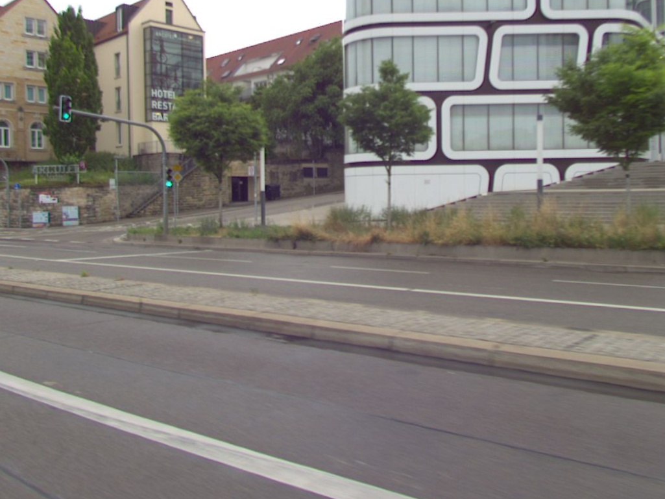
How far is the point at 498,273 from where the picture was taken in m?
15.6

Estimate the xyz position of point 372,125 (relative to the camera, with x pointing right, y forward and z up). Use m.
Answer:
(1.38, 22.35, 4.20)

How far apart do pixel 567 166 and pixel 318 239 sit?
1729 cm

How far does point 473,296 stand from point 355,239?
35.7 feet

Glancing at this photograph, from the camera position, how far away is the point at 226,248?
25539 millimetres

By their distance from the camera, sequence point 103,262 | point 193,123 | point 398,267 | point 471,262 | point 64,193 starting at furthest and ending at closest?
point 64,193 > point 193,123 > point 103,262 > point 471,262 > point 398,267

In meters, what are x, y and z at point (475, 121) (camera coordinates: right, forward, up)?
(7.46, 33.55, 6.54)

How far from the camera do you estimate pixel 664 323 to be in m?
8.26

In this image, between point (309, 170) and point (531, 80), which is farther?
point (309, 170)

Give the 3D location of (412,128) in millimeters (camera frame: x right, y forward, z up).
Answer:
(2846, 22927, 4195)

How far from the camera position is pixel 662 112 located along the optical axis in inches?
678

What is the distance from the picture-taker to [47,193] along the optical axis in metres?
47.1

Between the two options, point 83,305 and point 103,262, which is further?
point 103,262

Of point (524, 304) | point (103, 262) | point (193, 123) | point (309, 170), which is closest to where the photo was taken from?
point (524, 304)

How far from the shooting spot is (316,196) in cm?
6198

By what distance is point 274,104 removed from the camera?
206ft

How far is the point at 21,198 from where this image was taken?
47.2 metres

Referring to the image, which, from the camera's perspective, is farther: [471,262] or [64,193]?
[64,193]

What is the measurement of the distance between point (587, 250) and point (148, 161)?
43616mm

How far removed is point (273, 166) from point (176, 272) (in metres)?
44.9

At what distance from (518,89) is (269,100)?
3286 cm

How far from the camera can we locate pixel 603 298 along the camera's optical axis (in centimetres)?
1071

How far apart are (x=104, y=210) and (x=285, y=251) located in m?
29.3
